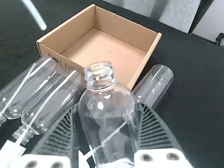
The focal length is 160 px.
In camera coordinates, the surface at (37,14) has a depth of 334 millimetres.
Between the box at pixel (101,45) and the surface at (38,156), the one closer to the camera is the surface at (38,156).
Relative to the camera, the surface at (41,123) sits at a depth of 188 millimetres.
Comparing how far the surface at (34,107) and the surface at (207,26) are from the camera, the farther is the surface at (207,26).
